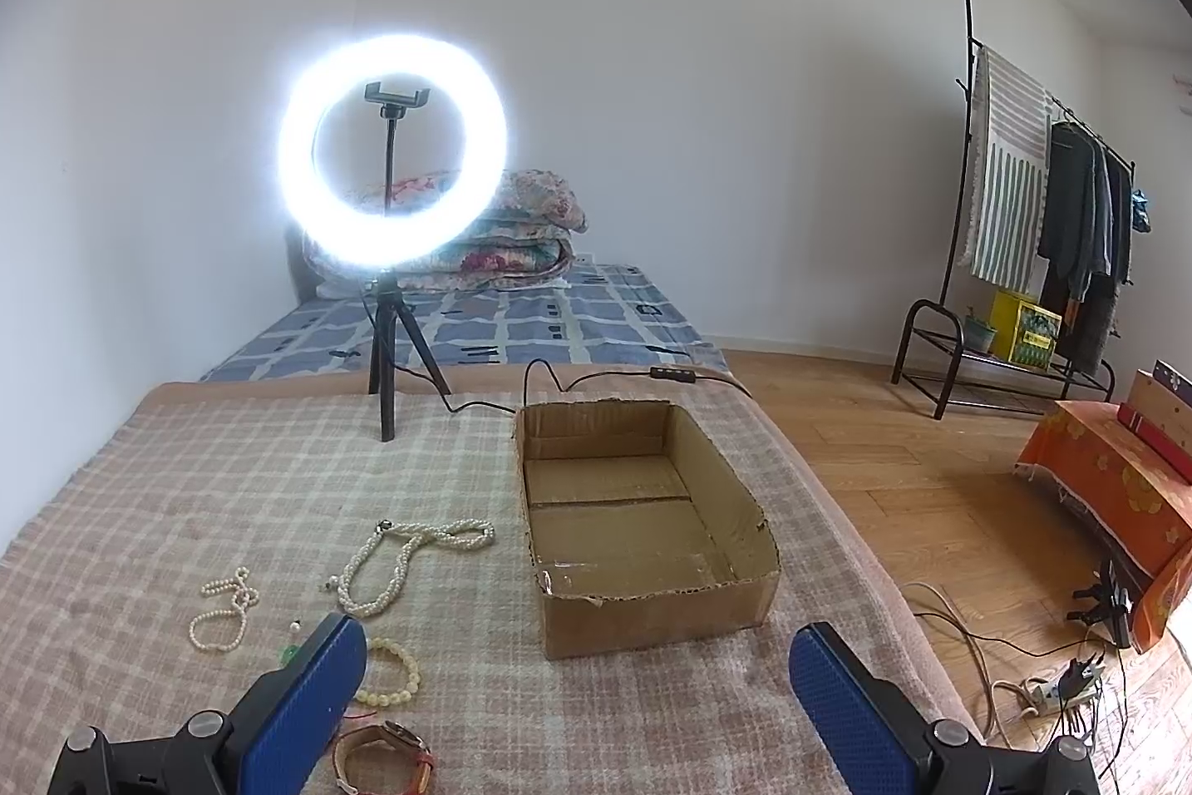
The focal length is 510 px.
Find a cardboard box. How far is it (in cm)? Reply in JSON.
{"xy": [653, 545], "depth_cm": 42.9}
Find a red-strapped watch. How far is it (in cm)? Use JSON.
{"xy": [386, 733], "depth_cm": 26.0}
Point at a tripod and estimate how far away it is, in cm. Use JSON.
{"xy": [391, 308], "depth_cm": 57.4}
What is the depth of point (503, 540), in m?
0.43
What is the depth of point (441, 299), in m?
1.21
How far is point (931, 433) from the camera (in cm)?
141.2
